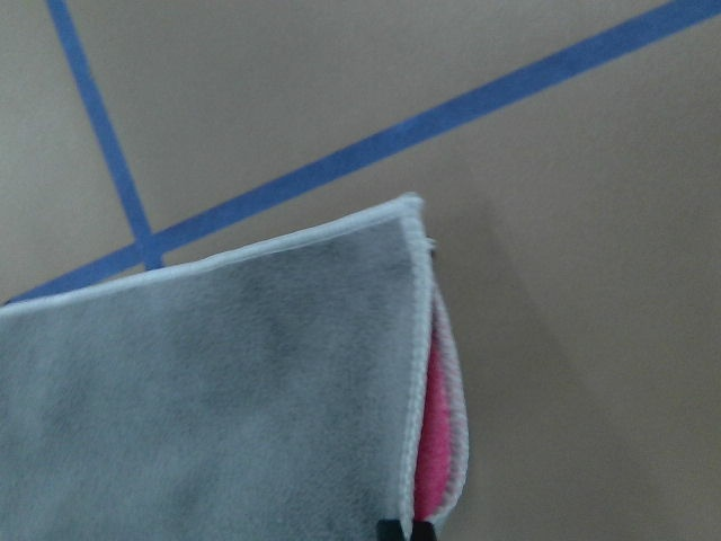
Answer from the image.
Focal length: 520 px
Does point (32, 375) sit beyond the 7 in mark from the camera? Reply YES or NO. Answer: YES
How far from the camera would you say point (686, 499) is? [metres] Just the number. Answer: 0.173
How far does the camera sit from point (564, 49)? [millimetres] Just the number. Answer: 177
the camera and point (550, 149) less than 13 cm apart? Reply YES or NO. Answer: NO
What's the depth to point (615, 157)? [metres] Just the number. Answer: 0.175
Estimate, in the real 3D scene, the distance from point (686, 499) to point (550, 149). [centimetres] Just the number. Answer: 12.6
